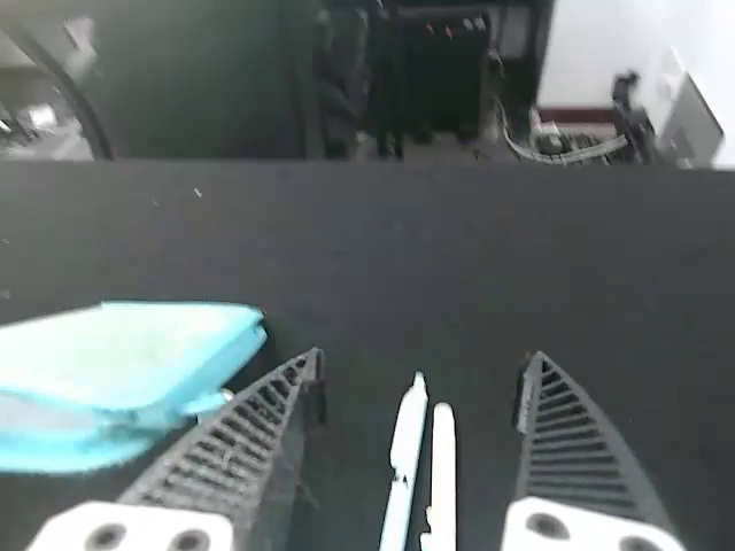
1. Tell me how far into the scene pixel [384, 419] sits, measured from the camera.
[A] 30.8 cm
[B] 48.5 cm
A
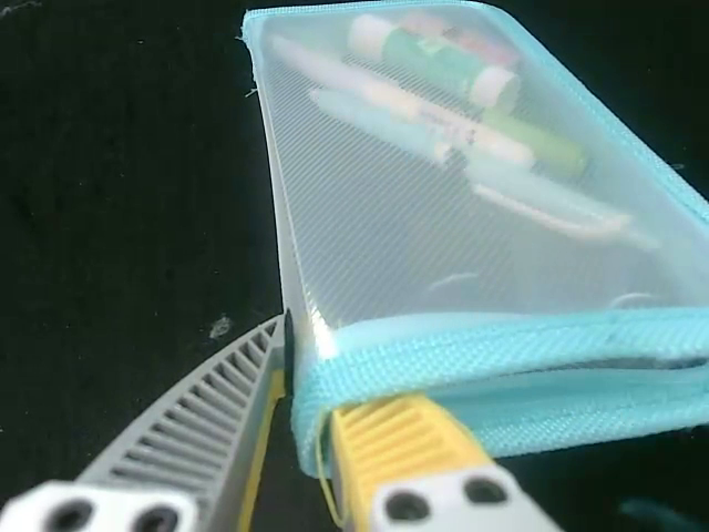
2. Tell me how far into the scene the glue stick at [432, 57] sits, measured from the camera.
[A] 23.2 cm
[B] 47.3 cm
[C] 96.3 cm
A
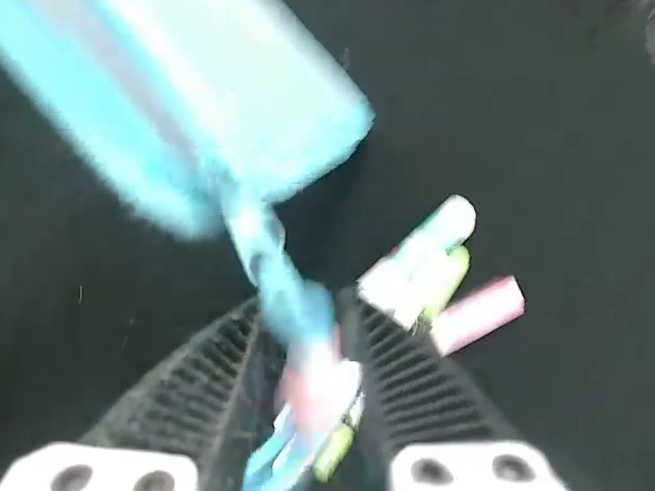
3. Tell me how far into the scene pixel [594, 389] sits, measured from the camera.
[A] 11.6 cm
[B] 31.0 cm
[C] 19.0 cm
B
